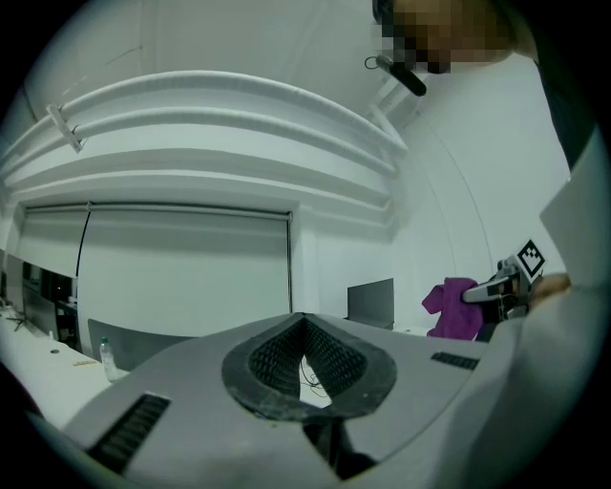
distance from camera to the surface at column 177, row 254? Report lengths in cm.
74 centimetres.
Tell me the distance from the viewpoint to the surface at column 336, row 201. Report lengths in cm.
117 centimetres.
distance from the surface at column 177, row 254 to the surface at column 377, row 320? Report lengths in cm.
134 centimetres.
